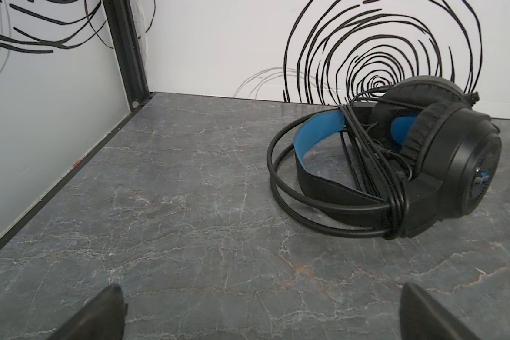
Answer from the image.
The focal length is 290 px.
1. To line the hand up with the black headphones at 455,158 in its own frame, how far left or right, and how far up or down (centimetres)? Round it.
Go 16 cm right and 4 cm down.
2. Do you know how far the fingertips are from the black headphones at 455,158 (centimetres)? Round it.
About 21 cm from the black headphones at 455,158.
